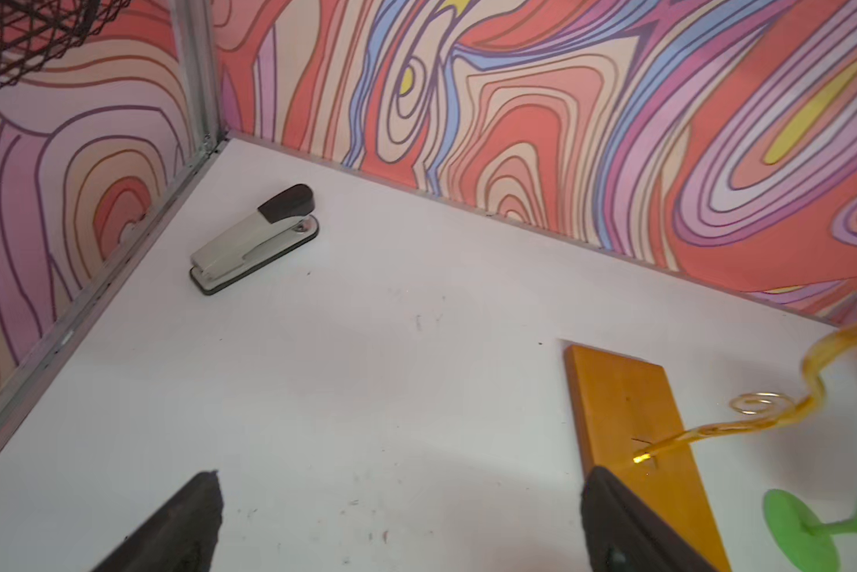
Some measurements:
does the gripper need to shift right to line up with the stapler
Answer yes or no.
No.
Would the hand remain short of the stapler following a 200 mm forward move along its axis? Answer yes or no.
Yes.
